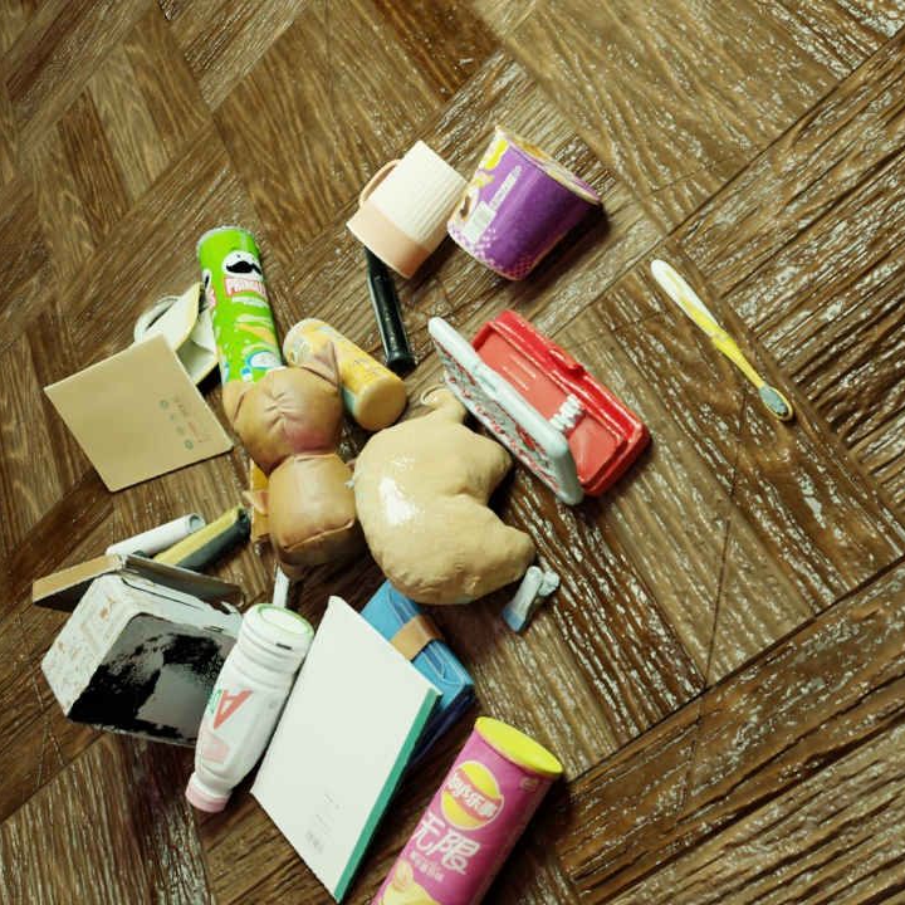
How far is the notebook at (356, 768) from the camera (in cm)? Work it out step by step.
Endpoints: (331, 598), (336, 901)
Actual span ≈ 25.8 cm
Span in the image = √((336 − 331)² + (901 − 598)²) = 303 px
Focal length ≈ 1150 px
Distance = focal length × actual span ÷ span in the image = 1150 × 25.8 ÷ 303 = 97.9 cm
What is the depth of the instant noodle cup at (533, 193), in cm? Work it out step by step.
Endpoints: (495, 128), (600, 204)
Actual span ≈ 11.4 cm
Span in the image = √((600 − 495)² + (204 − 128)²) = 130 px
Distance = focal length × actual span ÷ span in the image = 1150 × 11.4 ÷ 130 = 100.8 cm
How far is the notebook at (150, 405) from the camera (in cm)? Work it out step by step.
Endpoints: (102, 359), (175, 470)
Actual span ≈ 14.8 cm
Span in the image = √((175 − 102)² + (470 − 359)²) = 133 px
Distance = focal length × actual span ÷ span in the image = 1150 × 14.8 ÷ 133 = 128.0 cm
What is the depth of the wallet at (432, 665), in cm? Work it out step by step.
Endpoints: (385, 581), (435, 742)
Actual span ≈ 14.3 cm
Span in the image = √((435 − 385)² + (742 − 581)²) = 169 px
Distance = focal length × actual span ÷ span in the image = 1150 × 14.3 ÷ 169 = 97.3 cm
